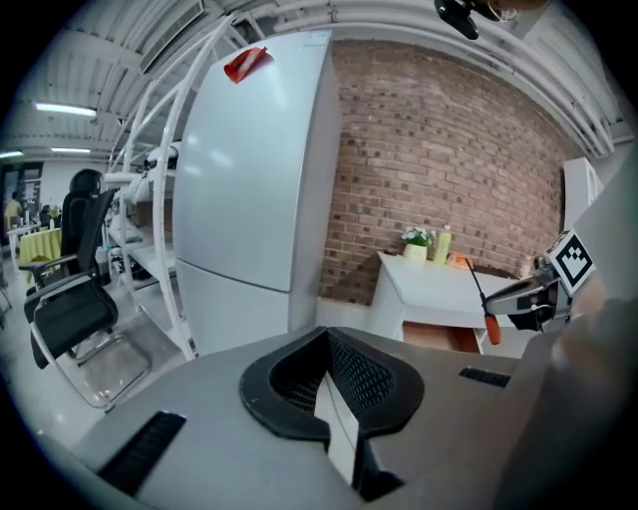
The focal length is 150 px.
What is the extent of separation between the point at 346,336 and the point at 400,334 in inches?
14.96

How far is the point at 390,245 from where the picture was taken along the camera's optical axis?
0.86m

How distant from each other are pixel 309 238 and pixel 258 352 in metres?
0.43

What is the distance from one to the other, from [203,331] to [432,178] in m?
1.40

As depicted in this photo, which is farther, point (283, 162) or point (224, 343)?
point (224, 343)

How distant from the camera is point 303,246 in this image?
1.444 feet

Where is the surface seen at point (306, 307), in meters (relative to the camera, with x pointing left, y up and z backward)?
(0.072, -0.237, -0.637)

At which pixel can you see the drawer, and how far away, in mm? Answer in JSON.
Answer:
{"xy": [438, 338], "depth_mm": 418}

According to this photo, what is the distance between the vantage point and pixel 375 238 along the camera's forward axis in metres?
0.88

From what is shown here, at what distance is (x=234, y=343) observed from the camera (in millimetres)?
464

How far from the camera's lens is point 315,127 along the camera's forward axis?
0.34 metres

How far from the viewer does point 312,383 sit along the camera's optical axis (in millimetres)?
84

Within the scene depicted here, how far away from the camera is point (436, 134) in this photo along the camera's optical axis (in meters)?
0.65

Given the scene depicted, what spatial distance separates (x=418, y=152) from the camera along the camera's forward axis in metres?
0.71

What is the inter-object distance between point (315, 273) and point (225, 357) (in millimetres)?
667

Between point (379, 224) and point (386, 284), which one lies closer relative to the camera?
point (386, 284)

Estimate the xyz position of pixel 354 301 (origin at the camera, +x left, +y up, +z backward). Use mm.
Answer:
(-212, -326, -985)

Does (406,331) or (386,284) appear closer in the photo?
(406,331)

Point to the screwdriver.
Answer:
(490, 327)
